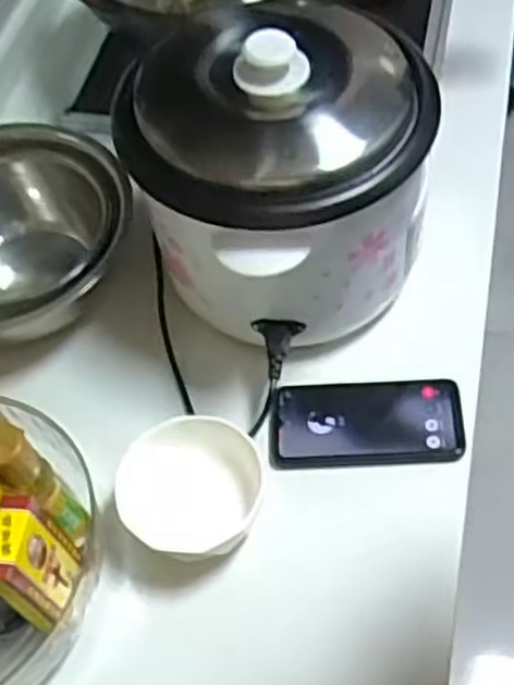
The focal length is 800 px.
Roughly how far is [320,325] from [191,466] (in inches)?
6.82

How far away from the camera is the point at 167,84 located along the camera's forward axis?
73.0cm

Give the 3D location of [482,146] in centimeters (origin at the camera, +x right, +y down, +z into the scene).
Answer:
(30.5, -26.4, 107.0)

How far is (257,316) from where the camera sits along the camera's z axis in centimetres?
69.5

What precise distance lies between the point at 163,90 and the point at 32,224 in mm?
207

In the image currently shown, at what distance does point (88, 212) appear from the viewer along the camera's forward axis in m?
0.826

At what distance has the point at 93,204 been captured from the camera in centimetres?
82.3

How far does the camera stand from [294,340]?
0.724 m

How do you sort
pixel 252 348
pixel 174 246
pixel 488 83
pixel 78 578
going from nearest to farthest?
pixel 78 578 → pixel 174 246 → pixel 252 348 → pixel 488 83

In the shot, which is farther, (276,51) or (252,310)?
(252,310)

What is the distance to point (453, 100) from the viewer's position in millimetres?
1013

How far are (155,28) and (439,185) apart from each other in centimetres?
44.8

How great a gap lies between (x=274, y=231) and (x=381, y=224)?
98mm

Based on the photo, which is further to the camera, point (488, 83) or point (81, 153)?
point (488, 83)

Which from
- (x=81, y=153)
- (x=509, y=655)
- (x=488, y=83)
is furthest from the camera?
(x=509, y=655)

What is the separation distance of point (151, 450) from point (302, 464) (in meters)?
0.131

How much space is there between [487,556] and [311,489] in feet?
3.252

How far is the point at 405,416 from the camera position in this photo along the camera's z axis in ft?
2.274

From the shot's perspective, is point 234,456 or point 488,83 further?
point 488,83

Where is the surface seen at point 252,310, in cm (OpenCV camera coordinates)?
(-0.3, -2.7, 69.3)

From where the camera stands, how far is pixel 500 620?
4.837 feet

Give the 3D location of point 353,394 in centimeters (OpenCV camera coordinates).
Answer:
(8.7, 4.7, 71.3)

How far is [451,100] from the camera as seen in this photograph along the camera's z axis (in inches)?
39.72
